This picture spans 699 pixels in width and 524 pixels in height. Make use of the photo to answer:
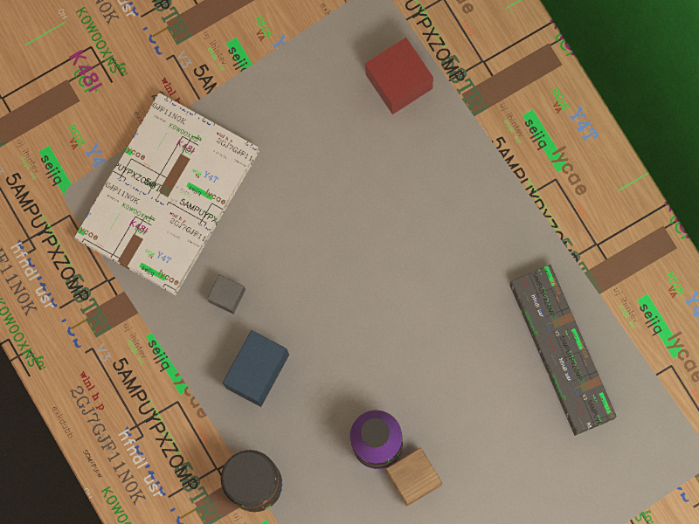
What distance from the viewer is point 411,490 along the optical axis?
8.431ft

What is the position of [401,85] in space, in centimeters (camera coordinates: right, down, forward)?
(5.8, -19.8, 263.4)

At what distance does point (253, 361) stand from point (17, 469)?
3.502ft

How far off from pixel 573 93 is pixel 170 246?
49.0cm

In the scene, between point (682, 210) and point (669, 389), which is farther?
point (682, 210)

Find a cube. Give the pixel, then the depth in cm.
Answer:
(225,293), 262.6 cm

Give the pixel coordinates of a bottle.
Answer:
(377, 439)

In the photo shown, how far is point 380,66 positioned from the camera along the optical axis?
2.639 metres

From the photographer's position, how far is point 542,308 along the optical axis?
102.69 inches

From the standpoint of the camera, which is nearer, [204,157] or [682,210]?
[204,157]

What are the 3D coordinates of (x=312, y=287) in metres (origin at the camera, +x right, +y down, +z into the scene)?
(-0.042, 0.029, 2.656)

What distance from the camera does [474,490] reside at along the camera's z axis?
8.573ft

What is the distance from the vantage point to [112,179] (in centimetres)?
266.2

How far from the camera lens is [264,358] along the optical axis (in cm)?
258.7

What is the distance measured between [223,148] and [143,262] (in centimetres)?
15.7

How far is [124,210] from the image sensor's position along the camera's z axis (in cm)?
265.5

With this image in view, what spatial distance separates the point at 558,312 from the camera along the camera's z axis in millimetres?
2607

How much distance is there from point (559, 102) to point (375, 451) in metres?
0.472
